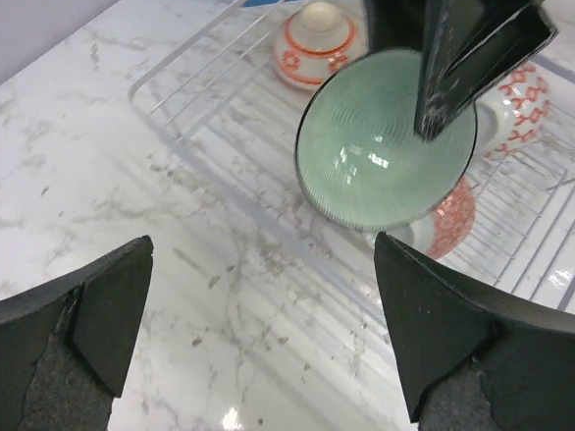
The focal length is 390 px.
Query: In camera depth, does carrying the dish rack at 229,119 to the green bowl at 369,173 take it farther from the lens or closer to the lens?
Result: closer
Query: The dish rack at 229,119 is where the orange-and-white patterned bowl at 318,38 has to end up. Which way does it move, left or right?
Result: left
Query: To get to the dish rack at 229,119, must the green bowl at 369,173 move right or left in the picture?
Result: left
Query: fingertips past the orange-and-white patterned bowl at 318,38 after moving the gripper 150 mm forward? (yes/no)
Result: No.
